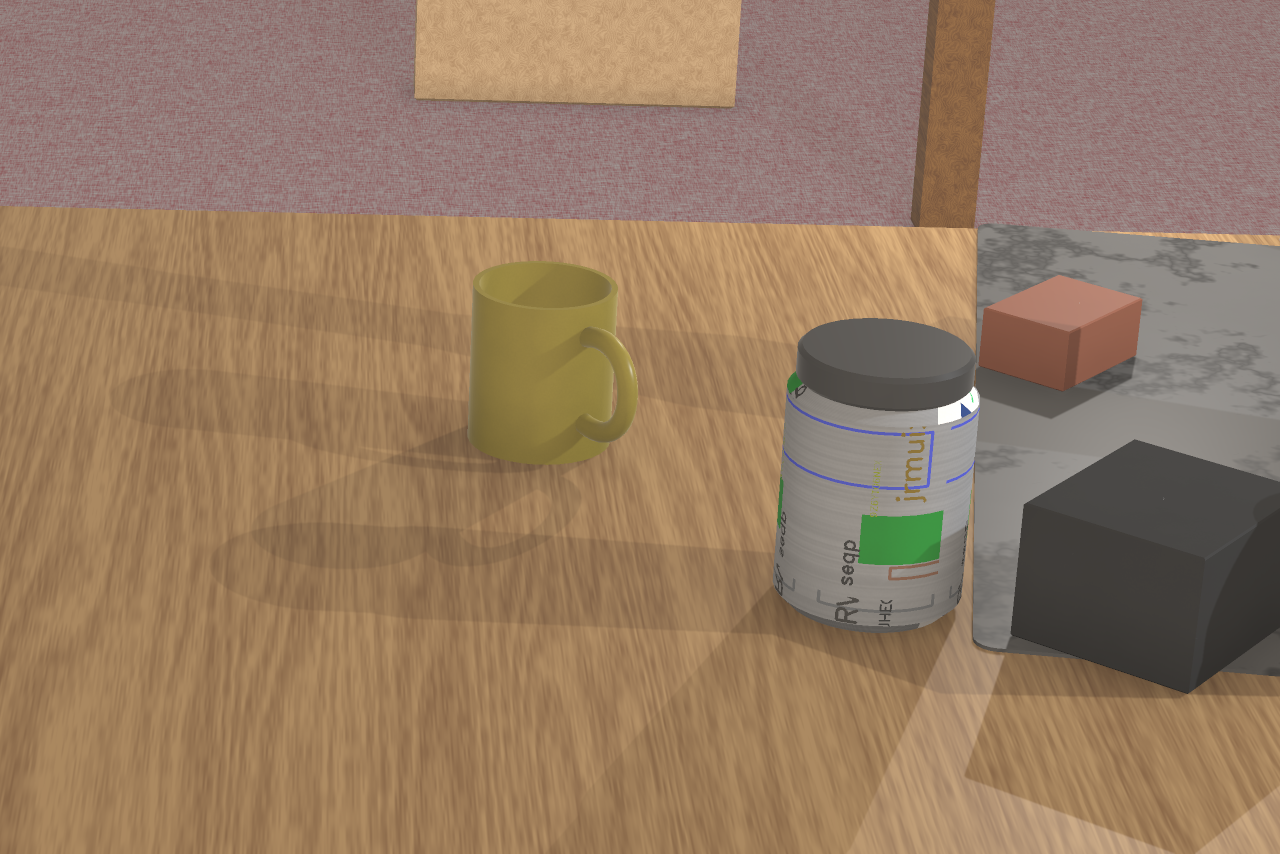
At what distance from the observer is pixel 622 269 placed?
189.5 centimetres

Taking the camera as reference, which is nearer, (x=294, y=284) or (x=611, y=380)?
(x=611, y=380)

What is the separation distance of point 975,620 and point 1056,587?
0.05 meters

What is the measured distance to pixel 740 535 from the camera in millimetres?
1562

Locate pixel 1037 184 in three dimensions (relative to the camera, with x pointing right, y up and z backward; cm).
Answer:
(48.6, 29.6, -417.5)

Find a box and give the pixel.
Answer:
[1151, 565]

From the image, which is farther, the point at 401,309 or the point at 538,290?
the point at 401,309

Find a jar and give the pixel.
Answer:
[876,475]

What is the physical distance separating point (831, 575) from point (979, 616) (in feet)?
0.24

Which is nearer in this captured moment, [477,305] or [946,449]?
[946,449]

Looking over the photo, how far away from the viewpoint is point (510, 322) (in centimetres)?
160.5

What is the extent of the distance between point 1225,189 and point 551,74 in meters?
0.86

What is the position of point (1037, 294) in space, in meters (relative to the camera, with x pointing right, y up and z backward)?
(0.208, 0.069, -1.788)

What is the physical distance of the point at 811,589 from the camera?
4.820 feet

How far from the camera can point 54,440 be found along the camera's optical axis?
1.62m

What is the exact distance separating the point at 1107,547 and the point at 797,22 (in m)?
3.44

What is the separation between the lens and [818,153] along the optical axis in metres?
4.25

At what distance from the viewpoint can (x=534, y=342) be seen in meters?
1.60

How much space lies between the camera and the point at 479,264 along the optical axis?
6.200 ft
